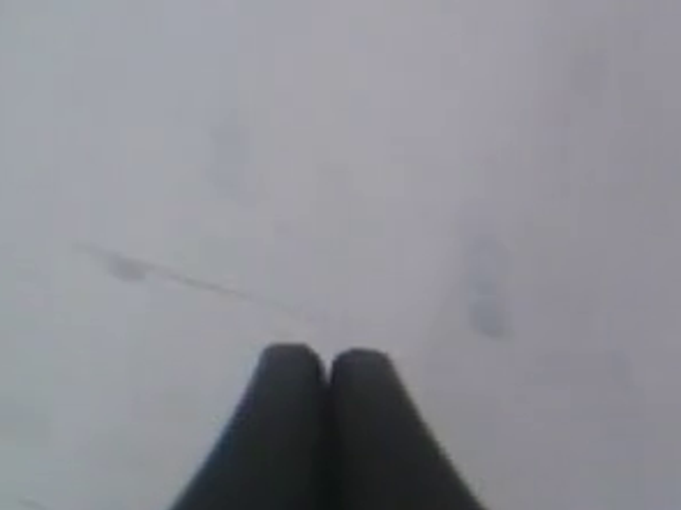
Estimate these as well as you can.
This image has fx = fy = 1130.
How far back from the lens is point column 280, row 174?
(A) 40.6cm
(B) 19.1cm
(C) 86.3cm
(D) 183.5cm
B

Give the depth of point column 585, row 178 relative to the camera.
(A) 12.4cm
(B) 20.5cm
B

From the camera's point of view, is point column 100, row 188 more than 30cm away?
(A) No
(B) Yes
A

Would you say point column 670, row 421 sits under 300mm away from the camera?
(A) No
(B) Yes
B

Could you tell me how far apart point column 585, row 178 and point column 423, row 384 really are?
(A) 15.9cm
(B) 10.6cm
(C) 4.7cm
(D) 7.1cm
C

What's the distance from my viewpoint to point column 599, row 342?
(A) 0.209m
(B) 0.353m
A

